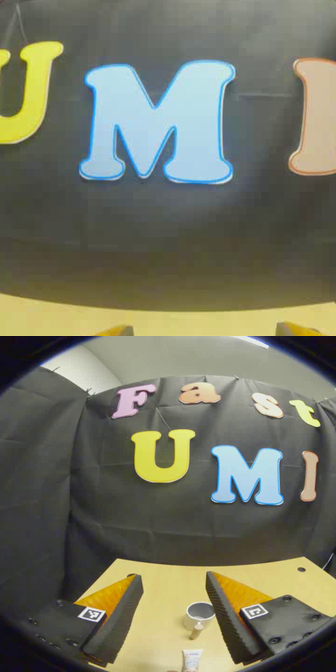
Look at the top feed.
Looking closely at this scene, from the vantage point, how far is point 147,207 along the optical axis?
784mm

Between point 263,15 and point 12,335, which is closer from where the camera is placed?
point 12,335

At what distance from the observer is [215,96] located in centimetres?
77.4

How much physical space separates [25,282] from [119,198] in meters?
0.411

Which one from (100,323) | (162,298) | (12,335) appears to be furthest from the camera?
(162,298)

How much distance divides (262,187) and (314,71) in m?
0.412

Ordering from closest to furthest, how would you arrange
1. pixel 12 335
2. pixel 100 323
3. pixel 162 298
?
pixel 12 335 < pixel 100 323 < pixel 162 298

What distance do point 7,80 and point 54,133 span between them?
27.1cm

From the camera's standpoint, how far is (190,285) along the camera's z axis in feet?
2.553

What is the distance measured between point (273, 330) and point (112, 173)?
0.599m

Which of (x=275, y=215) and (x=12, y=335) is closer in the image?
(x=12, y=335)

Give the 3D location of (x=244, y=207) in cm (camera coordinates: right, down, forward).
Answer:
(20.0, 11.7, 77.7)

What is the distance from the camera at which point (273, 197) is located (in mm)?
772

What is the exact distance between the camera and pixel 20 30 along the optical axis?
81.9 centimetres

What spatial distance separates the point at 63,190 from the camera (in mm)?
795

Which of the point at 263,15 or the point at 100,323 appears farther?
the point at 263,15

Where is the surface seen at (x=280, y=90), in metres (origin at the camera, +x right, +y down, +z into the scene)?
(0.304, -0.252, 0.778)

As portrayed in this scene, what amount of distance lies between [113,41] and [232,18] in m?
0.355

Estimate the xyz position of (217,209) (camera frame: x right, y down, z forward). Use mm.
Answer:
(129, 125, 779)

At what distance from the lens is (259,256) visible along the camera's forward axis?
0.775m

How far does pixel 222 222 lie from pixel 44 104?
62.6 cm

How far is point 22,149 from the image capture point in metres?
0.795

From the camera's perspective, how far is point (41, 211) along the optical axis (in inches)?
30.93
